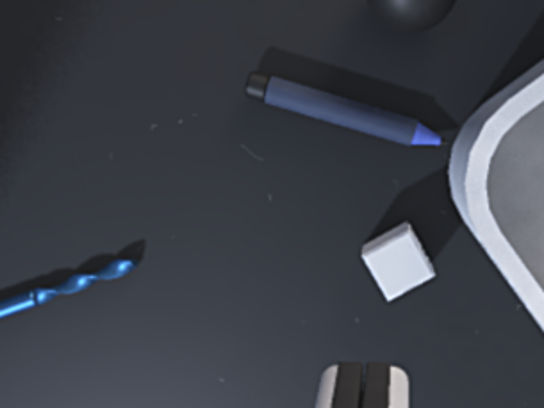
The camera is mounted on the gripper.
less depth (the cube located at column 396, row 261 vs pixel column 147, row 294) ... cube located at column 396, row 261
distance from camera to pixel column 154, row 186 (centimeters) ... 31.1
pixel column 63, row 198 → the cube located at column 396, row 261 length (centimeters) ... 15.7
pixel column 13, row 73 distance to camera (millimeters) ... 314
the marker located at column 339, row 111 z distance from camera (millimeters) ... 281
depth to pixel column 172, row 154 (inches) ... 12.1
